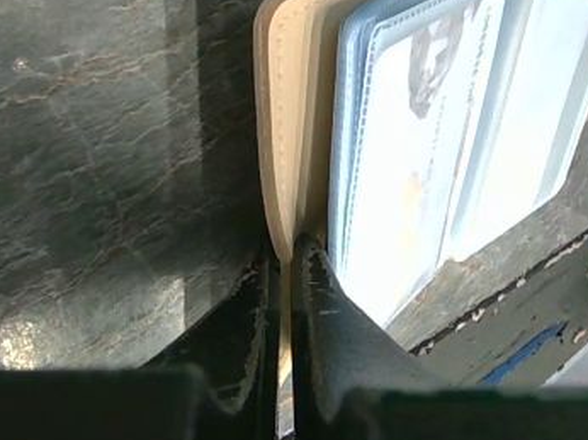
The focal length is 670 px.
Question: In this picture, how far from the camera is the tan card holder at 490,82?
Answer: The tan card holder at 490,82 is at a depth of 0.167 m.

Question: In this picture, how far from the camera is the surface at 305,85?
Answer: The surface at 305,85 is at a depth of 0.123 m.

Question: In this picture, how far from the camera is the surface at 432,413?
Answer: The surface at 432,413 is at a depth of 0.033 m.

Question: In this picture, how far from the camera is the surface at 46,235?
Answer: The surface at 46,235 is at a depth of 0.110 m.

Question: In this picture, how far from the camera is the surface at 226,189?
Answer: The surface at 226,189 is at a depth of 0.134 m.

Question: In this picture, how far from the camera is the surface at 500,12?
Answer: The surface at 500,12 is at a depth of 0.153 m.

